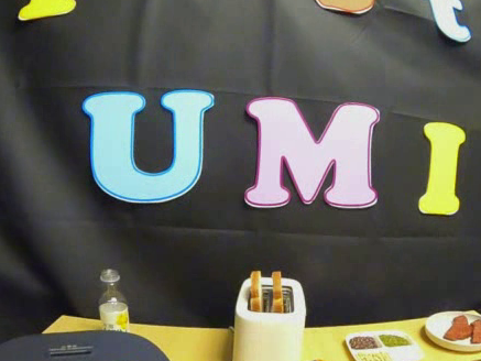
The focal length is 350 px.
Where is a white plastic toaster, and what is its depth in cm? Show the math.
Pixel: (269, 339)
Endpoints: (233, 327), (303, 331)
Apparent size = sqrt((303 - 233)^2 + (331 - 327)^2) = 70 px
True size: about 11.9 cm
Distance = focal length * true size / apparent size = 350 * 11.9 / 70 = 59.5 cm
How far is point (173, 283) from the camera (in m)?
0.841
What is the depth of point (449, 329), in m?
0.673
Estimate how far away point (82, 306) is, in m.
0.817
